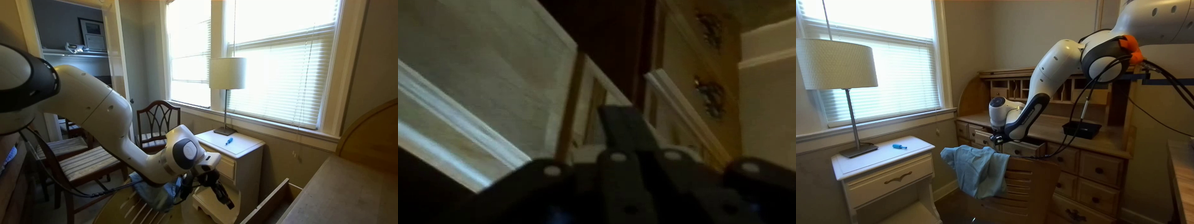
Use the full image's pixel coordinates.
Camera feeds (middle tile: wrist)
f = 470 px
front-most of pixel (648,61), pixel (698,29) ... pixel (648,61)
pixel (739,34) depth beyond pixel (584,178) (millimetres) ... 897
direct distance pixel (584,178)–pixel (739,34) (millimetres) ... 962
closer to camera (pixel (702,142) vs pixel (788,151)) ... pixel (702,142)
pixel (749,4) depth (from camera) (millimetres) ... 1021
